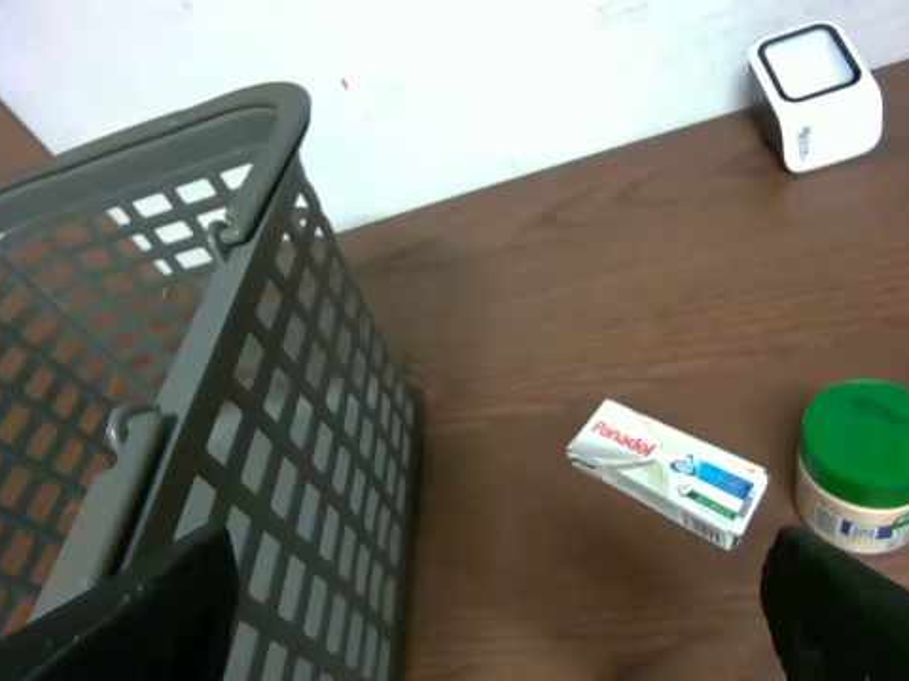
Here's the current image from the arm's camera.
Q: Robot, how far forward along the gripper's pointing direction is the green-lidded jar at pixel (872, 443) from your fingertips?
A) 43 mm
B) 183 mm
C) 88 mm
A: B
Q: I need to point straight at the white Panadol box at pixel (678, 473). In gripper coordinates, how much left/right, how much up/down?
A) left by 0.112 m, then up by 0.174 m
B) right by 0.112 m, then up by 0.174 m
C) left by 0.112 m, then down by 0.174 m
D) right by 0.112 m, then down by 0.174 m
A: D
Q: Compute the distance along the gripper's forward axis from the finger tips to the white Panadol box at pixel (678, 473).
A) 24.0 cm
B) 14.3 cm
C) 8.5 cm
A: A
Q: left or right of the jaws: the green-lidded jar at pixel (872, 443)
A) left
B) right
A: B
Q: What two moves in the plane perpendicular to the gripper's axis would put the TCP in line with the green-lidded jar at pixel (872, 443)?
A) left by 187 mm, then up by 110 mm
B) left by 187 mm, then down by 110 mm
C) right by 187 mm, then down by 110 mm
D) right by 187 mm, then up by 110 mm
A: C
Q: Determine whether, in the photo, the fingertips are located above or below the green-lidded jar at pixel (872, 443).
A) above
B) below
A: B
